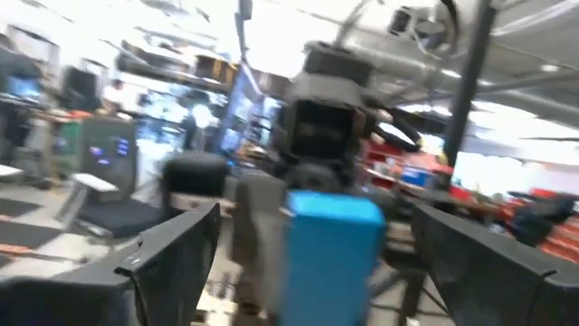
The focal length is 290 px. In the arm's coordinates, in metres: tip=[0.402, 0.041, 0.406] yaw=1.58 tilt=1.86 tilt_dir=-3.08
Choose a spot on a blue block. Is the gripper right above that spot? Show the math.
Blue block: pixel (338, 225)
Spot straight below the gripper: (318, 216)
Error right in the picture ≈ 0.005 m
Error up in the picture ≈ -0.014 m
Picture right, in the arm's axes = (cos(yaw), sin(yaw)) = (cos(1.58), sin(1.58)) = (-0.009, 1.000)
Picture up, in the arm's axes = (-sin(yaw), cos(yaw)) = (-1.000, -0.009)
Move = error right · picture right + error up · picture up = 0.005 · (-0.009, 1.000) + (-0.014) · (-1.000, -0.009) = (0.014, 0.005) m
Goal = tip + move = (0.402, 0.041) + (0.014, 0.005) = (0.416, 0.046) m
Distance to move = √(0.014² + 0.005²) = 0.015 m
Lined up (within 0.02 m)? 0.015 < 0.02, so yes
